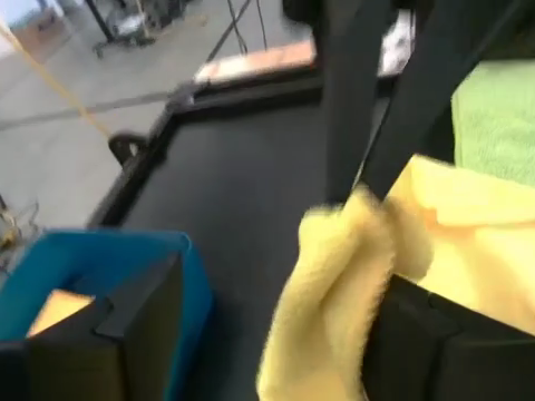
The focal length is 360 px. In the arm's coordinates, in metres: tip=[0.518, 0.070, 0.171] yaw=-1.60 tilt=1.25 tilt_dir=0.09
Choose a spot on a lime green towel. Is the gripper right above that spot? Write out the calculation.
Lime green towel: pixel (514, 104)
Spot straight below the gripper: below the picture
Error right in the picture ≈ 0.220 m
Error up in the picture ≈ 0.237 m
Picture right, in the arm's axes = (cos(yaw), sin(yaw)) = (cos(-1.60), sin(-1.60)) = (-0.029, -1.000)
Picture up, in the arm's axes = (-sin(yaw), cos(yaw)) = (1.000, -0.029)
Move = error right · picture right + error up · picture up = 0.220 · (-0.029, -1.000) + 0.237 · (1.000, -0.029) = (0.231, -0.227) m
Goal = tip + move = (0.518, 0.070) + (0.231, -0.227) = (0.749, -0.157) m
Distance to move = √(0.231² + (-0.227)²) = 0.324 m
Lined up (within 0.02 m)? 0.324 ≥ 0.02, so no
